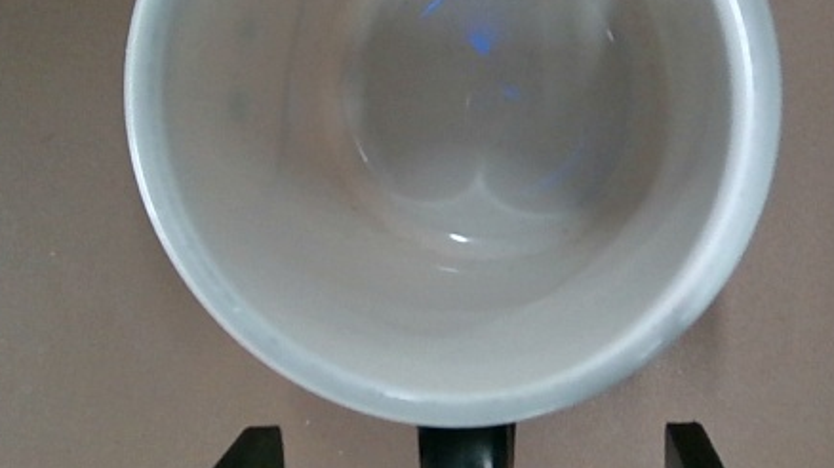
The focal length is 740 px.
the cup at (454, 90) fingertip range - 8.5 cm
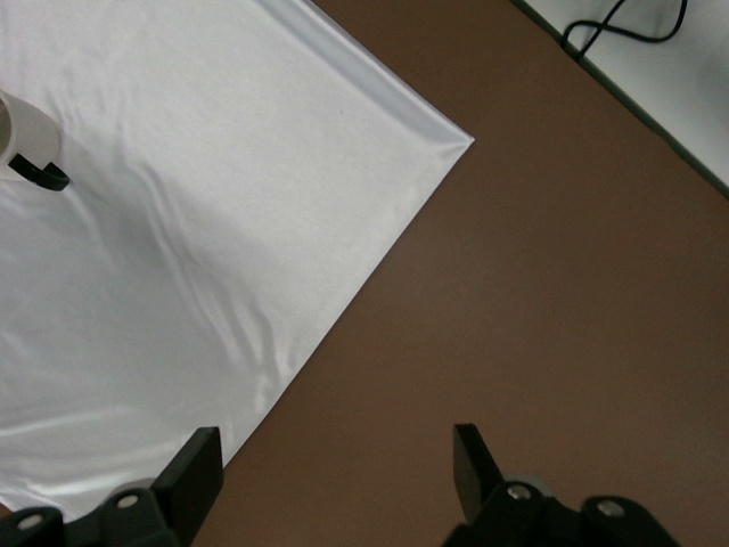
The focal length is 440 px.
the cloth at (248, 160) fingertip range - 43.2 cm
